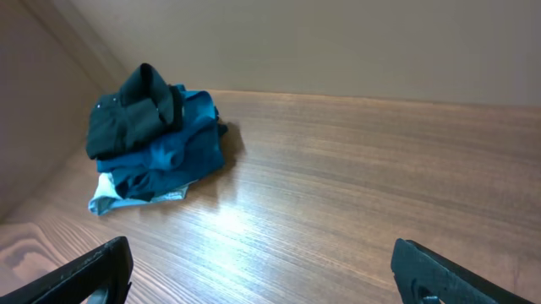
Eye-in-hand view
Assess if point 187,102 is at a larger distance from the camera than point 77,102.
no
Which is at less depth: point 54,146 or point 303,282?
point 303,282
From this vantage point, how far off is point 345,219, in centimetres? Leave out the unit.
45.6
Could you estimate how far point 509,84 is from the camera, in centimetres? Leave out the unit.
46.4
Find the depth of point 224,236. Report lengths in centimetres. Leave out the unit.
50.9
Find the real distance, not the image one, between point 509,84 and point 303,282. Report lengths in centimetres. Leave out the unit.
47.8
